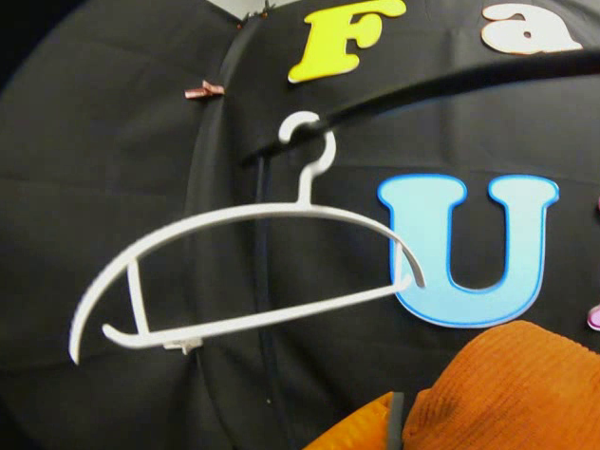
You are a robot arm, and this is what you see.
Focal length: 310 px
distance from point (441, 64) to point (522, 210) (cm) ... 36.8
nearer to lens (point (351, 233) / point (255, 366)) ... point (351, 233)
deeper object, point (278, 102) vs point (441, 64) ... point (278, 102)
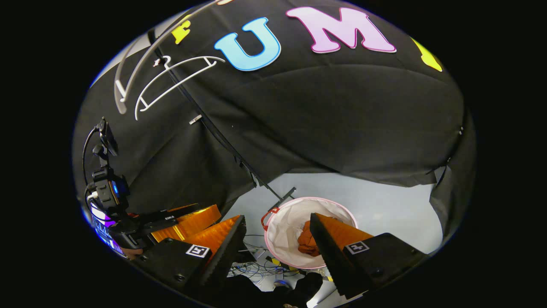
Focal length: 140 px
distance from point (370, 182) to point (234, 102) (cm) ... 108.6
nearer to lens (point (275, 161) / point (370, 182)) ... point (370, 182)
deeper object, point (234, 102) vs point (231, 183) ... point (231, 183)
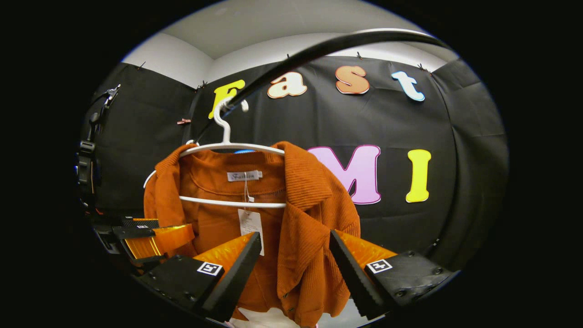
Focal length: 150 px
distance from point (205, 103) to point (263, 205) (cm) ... 105.6
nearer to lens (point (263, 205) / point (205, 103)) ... point (263, 205)
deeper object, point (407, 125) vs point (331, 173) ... point (407, 125)
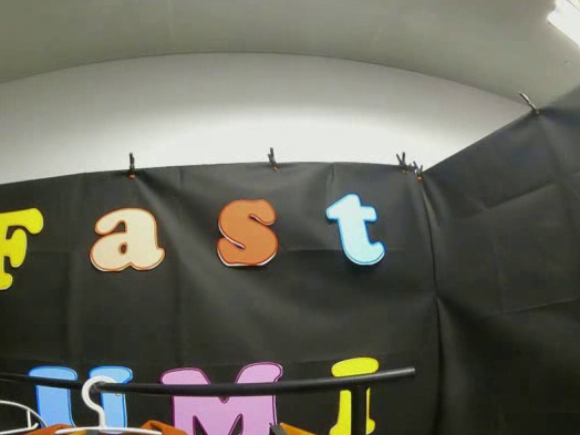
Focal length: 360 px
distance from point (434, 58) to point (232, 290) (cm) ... 269.6
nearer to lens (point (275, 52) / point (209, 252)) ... point (209, 252)
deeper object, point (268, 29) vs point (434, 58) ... point (434, 58)
